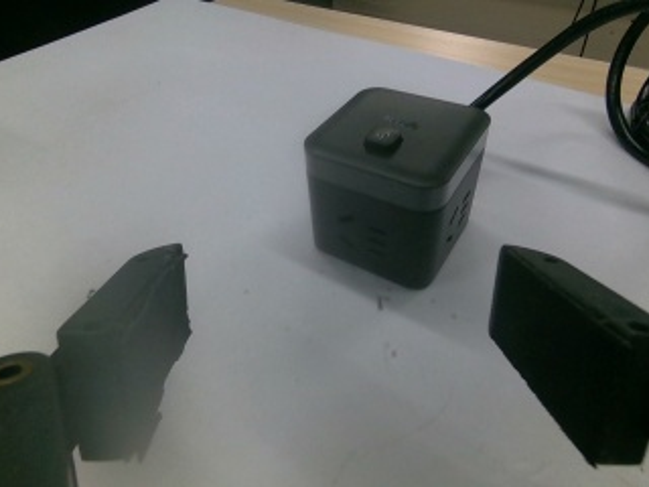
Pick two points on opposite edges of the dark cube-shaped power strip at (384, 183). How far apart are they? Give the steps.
Physical size: about 7.7 cm
Opposite edges: (364, 268), (407, 95)
Size in pixels = sqrt((407 - 364)^2 + (268 - 95)^2) = 178 px
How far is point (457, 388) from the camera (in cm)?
15.5
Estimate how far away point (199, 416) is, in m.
0.157
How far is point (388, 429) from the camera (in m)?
0.147
